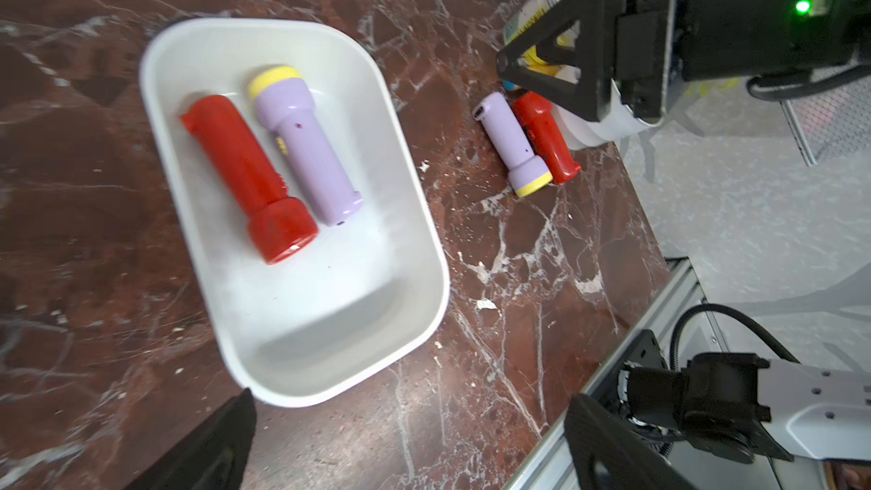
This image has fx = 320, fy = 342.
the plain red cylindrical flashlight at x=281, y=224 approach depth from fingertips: 5.7 in
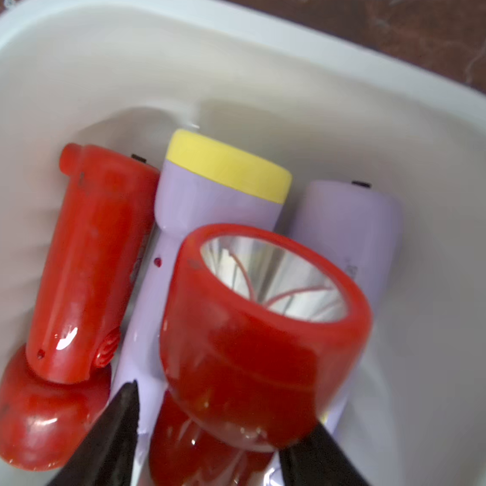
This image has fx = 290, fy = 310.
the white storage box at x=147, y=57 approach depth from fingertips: 1.3 in
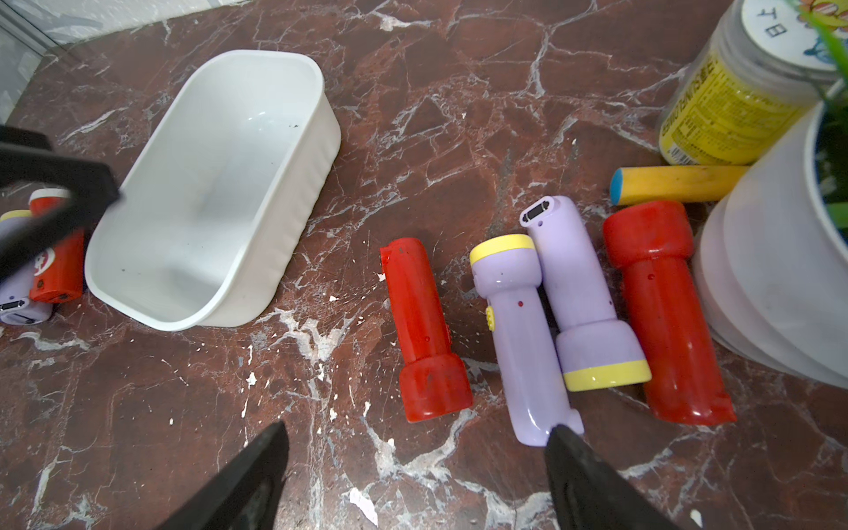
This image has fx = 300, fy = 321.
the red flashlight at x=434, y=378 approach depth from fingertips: 3.0 in
